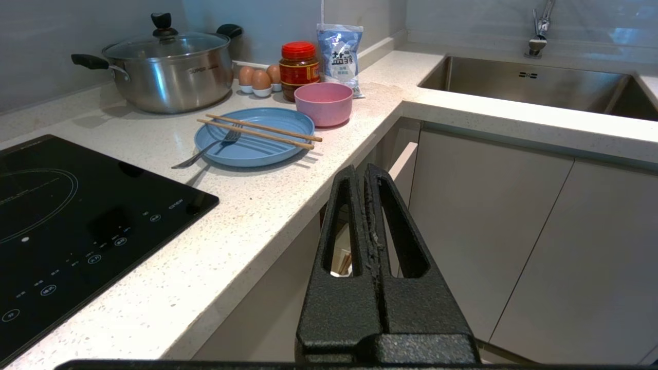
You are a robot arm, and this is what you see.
Point <455, 55> is farther from the camera than point <510, 245> by 26.2 cm.
The camera's distance to point <642, 140> is greater than its distance to point <119, 214> by 16.3 cm.
The photo places point <559, 242> at a depth of 78.0 cm.
